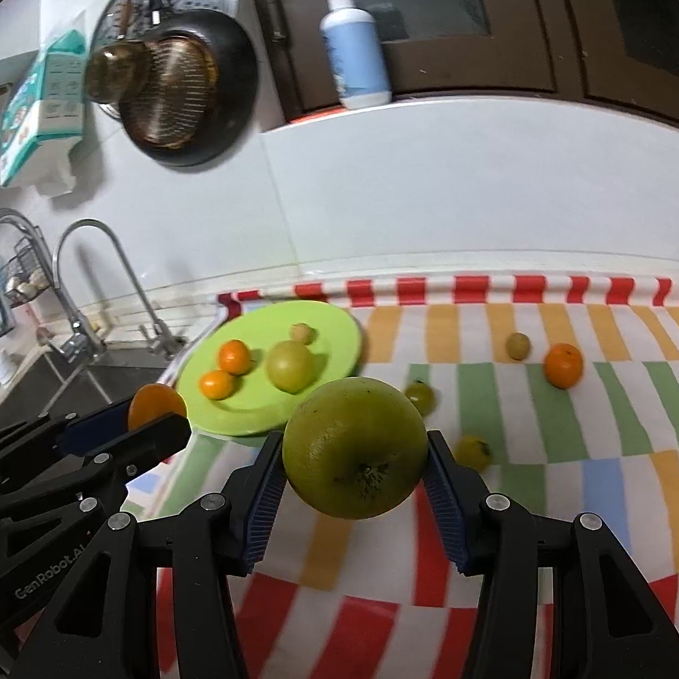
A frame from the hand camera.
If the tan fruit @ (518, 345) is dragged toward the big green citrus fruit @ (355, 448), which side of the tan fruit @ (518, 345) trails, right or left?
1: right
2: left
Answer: 1
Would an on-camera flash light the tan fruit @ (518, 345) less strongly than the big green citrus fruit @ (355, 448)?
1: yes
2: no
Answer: 1
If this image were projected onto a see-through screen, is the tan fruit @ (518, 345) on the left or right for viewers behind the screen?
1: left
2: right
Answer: 1
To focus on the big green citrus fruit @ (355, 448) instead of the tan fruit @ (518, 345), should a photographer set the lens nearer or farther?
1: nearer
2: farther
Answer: 1
